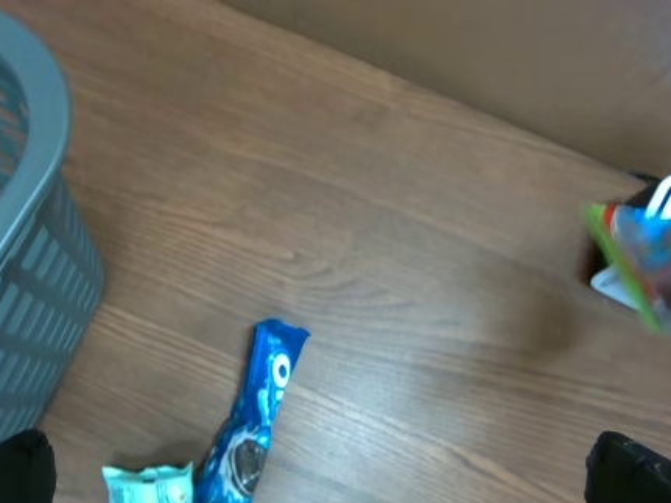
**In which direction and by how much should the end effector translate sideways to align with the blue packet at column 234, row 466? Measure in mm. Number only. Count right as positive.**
-69

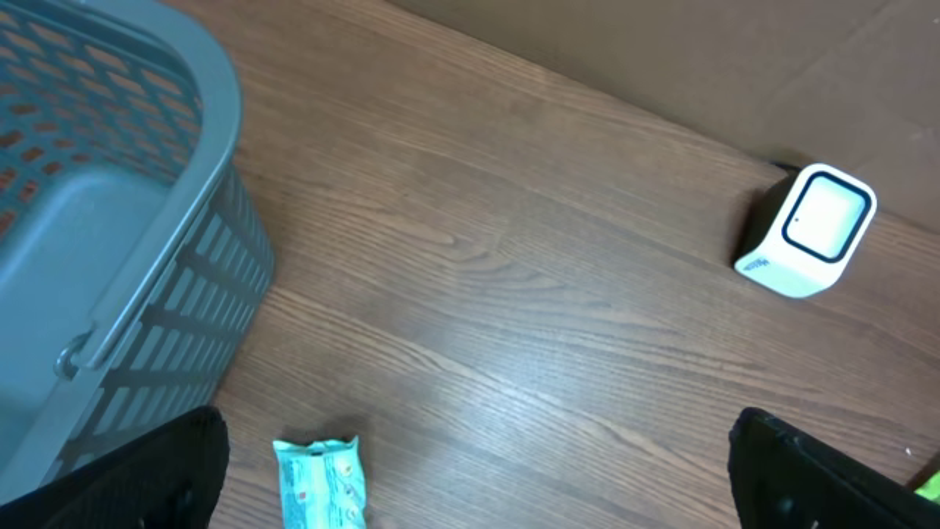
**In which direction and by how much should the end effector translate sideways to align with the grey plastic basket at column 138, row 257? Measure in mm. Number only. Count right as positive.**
-151

